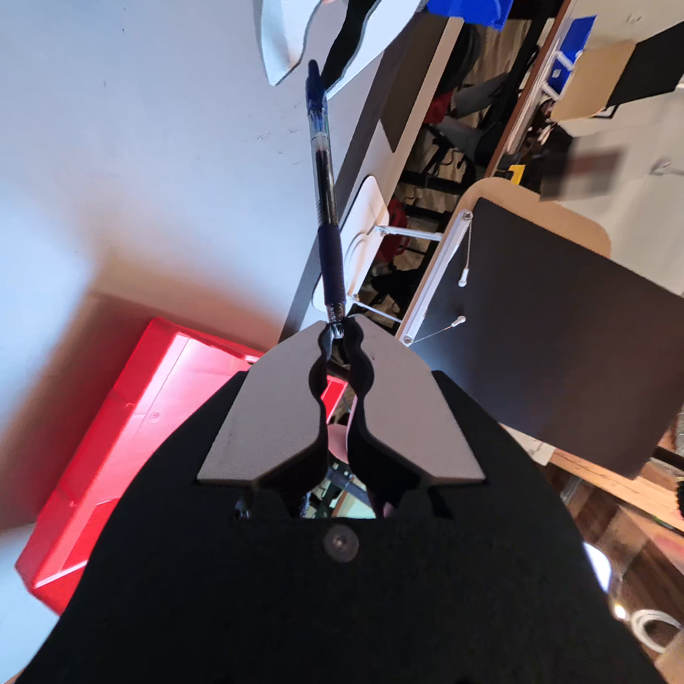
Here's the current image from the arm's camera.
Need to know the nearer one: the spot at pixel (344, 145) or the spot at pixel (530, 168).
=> the spot at pixel (344, 145)
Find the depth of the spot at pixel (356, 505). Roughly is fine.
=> approximately 488 centimeters
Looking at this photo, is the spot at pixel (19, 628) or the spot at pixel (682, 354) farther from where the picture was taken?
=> the spot at pixel (682, 354)
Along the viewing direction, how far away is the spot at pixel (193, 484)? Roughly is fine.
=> approximately 6 centimeters
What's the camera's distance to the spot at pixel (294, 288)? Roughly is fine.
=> approximately 40 centimeters
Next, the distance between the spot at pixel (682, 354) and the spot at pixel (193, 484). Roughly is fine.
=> approximately 67 centimeters
